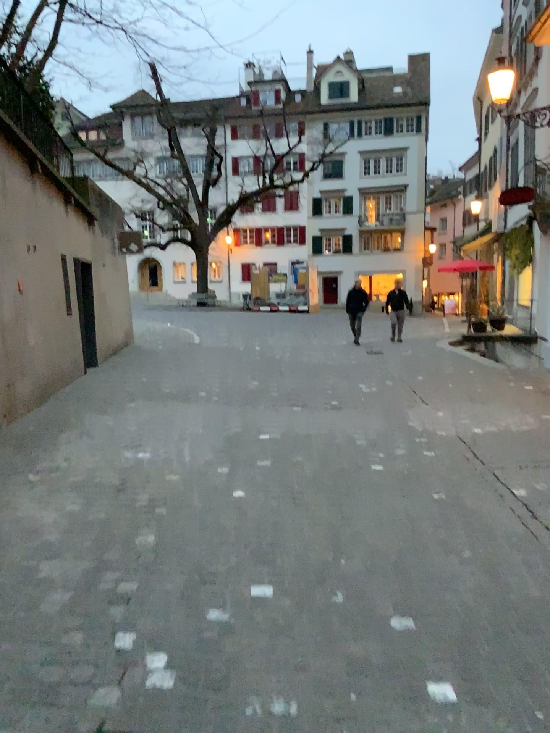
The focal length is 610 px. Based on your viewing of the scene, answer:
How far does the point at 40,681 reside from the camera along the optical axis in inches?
82.8

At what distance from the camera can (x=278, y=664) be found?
2217mm

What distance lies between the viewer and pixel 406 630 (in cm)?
247

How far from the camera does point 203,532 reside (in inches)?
135

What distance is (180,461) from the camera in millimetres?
4852

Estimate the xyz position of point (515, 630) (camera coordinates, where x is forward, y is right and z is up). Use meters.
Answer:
(2.49, 0.99, -1.11)

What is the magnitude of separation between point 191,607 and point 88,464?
7.90 feet

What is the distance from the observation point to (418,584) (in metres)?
2.87

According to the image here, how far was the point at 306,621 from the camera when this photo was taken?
8.25ft

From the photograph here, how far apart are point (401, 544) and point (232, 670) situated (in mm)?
1432

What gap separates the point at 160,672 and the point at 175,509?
5.42ft

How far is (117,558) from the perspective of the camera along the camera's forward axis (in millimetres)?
3076

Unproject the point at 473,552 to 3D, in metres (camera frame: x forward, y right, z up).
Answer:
(3.23, 1.06, -1.03)

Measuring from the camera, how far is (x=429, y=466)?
4805 mm

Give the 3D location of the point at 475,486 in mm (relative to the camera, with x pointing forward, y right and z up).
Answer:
(4352, 1444, -919)

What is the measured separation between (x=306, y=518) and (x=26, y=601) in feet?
5.41
